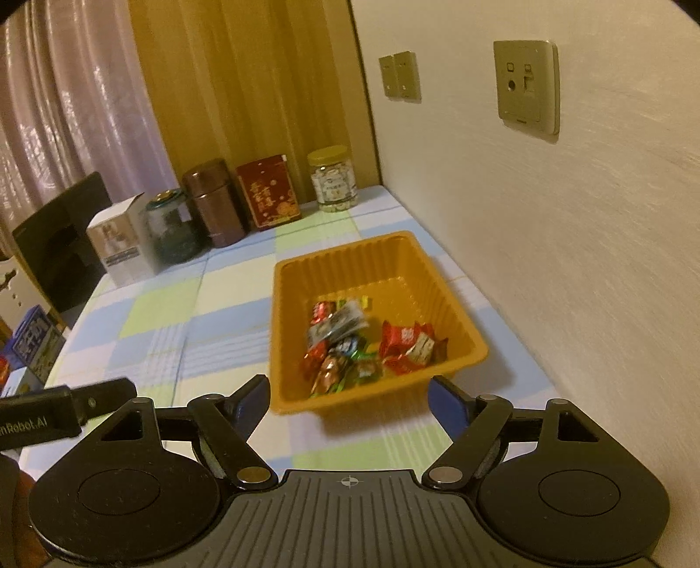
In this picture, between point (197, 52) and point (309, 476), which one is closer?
point (309, 476)

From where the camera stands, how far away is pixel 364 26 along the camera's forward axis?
0.517 metres

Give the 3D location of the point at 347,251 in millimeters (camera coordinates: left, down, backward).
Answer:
(1, -78, -489)

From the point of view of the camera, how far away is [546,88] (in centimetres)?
19.0

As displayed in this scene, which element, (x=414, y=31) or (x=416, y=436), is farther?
(x=414, y=31)

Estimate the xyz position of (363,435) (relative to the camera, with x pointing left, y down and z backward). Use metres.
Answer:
(-0.016, 0.137, -0.323)

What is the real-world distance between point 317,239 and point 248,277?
0.161 meters

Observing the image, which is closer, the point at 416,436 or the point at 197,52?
the point at 416,436

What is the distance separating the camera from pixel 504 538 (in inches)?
1.52

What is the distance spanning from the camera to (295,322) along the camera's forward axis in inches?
17.03

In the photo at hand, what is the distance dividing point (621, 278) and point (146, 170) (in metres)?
1.831

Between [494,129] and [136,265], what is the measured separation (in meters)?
0.775

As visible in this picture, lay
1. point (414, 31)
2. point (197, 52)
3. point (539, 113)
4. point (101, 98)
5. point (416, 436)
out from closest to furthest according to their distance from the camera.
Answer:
point (539, 113), point (416, 436), point (414, 31), point (197, 52), point (101, 98)

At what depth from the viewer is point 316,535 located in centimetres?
4.2

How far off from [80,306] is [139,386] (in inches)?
31.01

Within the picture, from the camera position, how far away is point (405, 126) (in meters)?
0.544

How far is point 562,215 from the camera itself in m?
0.241

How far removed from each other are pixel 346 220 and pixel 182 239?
386 millimetres

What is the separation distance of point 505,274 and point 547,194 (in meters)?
0.139

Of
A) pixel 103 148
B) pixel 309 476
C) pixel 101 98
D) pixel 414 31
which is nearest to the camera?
pixel 309 476

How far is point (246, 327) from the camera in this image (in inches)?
19.50

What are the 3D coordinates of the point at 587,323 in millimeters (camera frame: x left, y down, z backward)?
(-220, 18, -242)

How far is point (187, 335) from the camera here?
20.15 inches
